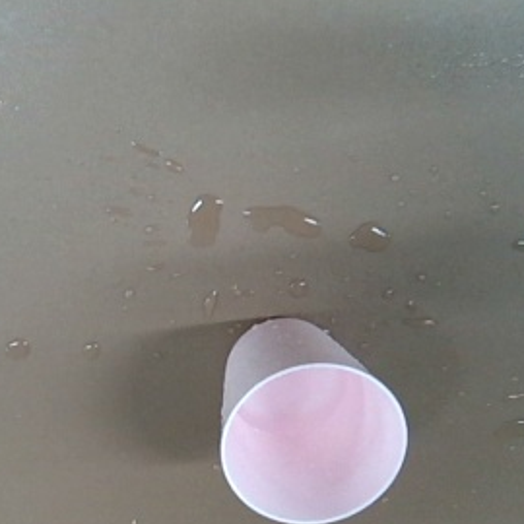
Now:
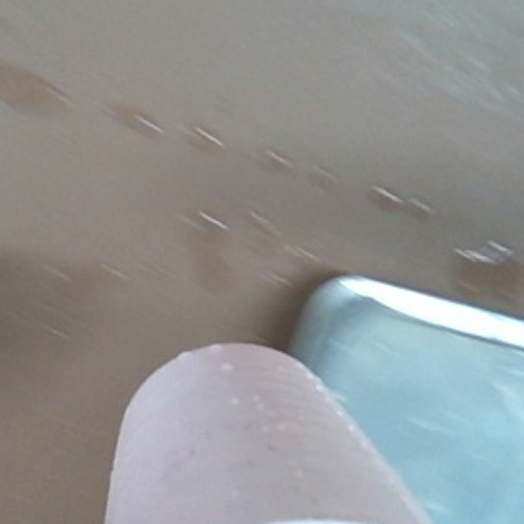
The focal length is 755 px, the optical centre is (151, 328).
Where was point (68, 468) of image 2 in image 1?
out of view
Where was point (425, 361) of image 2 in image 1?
out of view
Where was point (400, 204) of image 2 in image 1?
out of view
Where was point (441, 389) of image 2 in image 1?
out of view
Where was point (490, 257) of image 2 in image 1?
out of view
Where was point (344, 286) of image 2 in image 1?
out of view
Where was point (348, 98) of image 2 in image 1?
out of view
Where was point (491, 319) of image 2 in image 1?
out of view
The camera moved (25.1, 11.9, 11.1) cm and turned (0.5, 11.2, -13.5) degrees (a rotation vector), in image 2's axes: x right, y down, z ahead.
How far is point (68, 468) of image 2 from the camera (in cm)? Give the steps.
Same point in image 1: out of view, so can't triangulate
Depth ≈ 37.2 cm
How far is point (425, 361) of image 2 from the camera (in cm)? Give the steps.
Same point in image 1: out of view, so can't triangulate
Depth ≈ 32.4 cm
